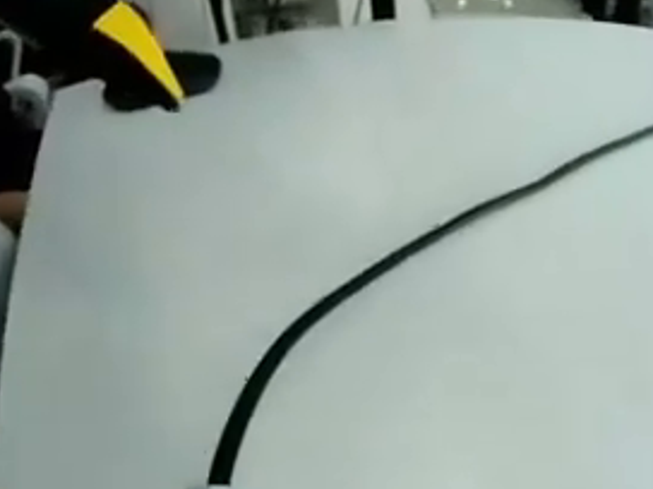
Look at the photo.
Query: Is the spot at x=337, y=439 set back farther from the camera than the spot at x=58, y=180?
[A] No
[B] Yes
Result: [A] No
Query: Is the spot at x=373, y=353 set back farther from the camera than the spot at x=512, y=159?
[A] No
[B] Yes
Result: [A] No
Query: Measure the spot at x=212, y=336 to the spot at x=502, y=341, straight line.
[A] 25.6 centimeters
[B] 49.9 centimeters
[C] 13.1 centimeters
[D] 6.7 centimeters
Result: [C] 13.1 centimeters
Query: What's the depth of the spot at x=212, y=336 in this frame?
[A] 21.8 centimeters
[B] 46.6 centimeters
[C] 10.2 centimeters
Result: [A] 21.8 centimeters
